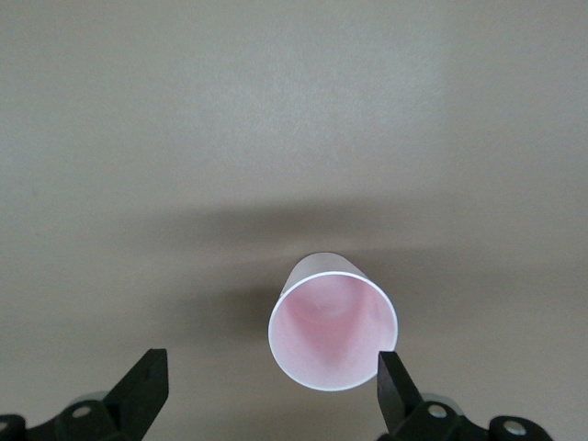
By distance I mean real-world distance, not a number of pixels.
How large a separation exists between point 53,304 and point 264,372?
7.17 inches

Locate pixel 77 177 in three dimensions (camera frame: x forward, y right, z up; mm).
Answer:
(270, -167, 36)

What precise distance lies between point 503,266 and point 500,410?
133 mm

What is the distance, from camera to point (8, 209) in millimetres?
274

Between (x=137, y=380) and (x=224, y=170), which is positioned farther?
(x=224, y=170)

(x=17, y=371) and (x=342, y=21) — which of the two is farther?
(x=17, y=371)

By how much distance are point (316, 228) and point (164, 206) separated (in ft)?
0.390

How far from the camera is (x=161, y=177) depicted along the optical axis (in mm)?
271

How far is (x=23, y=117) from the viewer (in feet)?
0.856

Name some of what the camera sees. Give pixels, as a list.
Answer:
- cup (333, 331)

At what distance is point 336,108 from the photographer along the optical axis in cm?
26.3

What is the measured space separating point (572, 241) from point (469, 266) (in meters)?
0.085

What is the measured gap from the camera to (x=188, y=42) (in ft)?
0.830

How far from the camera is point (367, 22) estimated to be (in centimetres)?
25.2

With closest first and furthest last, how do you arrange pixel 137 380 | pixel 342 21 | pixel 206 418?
pixel 137 380 → pixel 342 21 → pixel 206 418

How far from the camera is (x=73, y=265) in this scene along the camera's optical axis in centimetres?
28.3

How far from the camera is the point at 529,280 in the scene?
0.291 meters

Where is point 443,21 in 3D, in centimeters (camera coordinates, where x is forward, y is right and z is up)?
(25.3, 10.5, 14.5)
